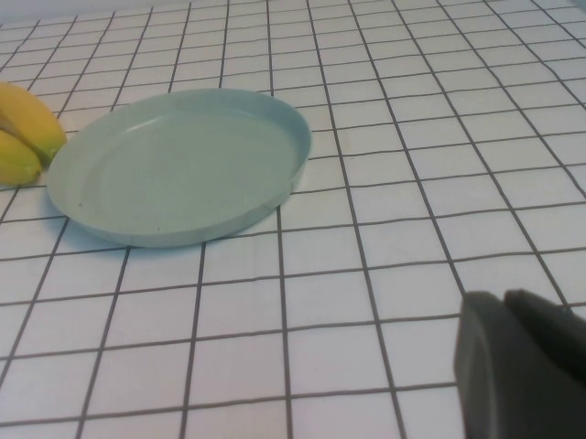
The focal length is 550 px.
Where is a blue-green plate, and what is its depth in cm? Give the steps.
Location: (179, 165)
Endpoints: (47, 194), (310, 144)
Apparent span = sqrt((310 - 47)^2 + (194 - 144)^2) = 268 px
True span: about 19.5 cm
Distance = focal length * true span / apparent span = 550 * 19.5 / 268 = 40.0 cm
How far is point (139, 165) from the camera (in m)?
0.45
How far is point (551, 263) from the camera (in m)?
0.33
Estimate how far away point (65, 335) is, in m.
0.32
